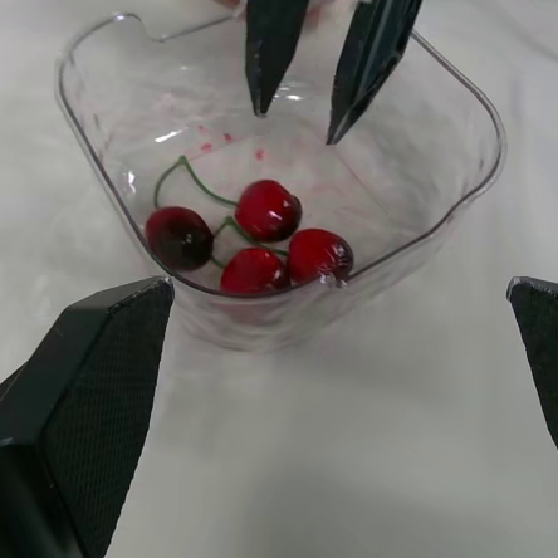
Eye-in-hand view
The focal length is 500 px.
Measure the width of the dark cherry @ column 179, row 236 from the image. Close to 2.7 centimeters.
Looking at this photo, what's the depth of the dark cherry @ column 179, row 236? Depth: 22.5 centimeters.
